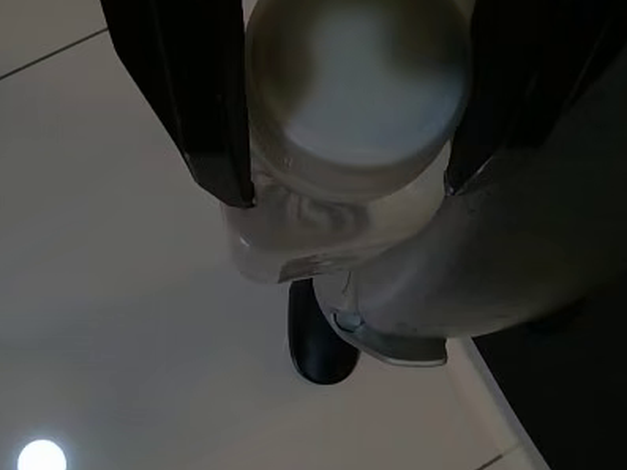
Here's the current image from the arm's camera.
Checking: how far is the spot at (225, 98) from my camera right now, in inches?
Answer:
approximately 3.2 in
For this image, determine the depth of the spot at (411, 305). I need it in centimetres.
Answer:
approximately 23.0 cm
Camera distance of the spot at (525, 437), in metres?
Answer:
approximately 0.603 m
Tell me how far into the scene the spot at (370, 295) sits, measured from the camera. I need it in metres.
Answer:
approximately 0.256 m
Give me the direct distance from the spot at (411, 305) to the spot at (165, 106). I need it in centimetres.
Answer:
approximately 16.4 cm
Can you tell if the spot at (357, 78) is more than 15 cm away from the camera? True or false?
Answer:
false
